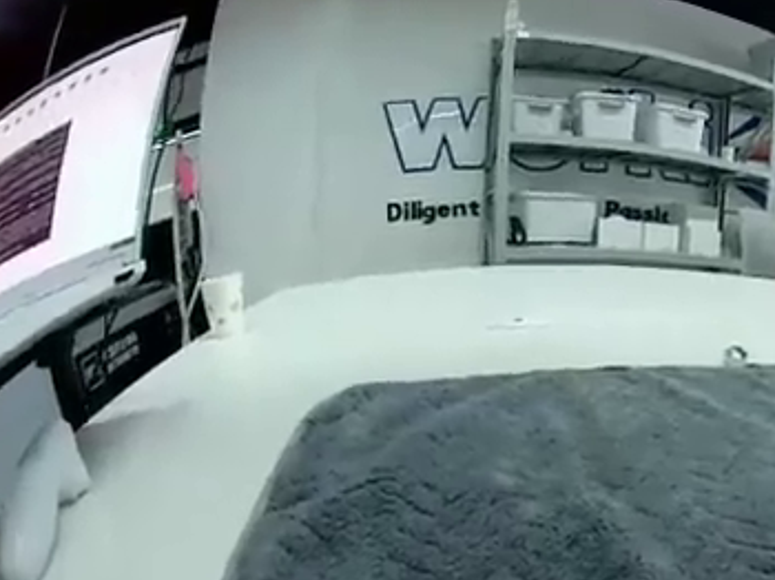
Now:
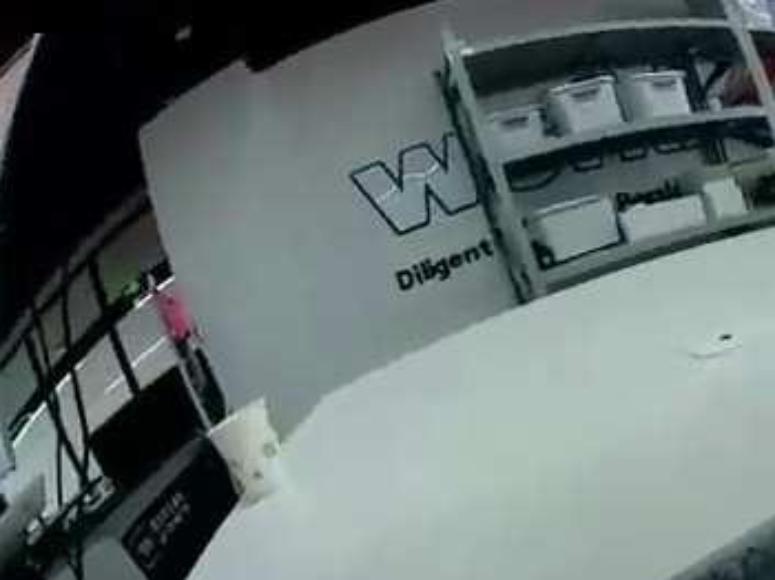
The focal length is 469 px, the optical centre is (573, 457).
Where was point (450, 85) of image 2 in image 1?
[500, 56]
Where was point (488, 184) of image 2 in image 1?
[494, 154]
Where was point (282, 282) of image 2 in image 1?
[288, 177]
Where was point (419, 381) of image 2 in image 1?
[349, 297]
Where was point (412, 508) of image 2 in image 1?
[301, 354]
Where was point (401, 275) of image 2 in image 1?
[392, 207]
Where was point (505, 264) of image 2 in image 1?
[485, 229]
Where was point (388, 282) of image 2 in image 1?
[379, 209]
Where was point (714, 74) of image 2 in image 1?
[744, 126]
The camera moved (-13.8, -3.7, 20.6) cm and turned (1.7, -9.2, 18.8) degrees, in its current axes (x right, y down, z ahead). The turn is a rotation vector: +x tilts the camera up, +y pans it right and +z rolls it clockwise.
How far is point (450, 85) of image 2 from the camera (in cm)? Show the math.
Same point in image 1: (500, 56)
Lens distortion: too large to triangulate
Depth by eye: about 181.1 cm
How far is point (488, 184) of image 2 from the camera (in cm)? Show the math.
Same point in image 1: (494, 154)
Lens distortion: too large to triangulate
Depth by eye: about 212.3 cm
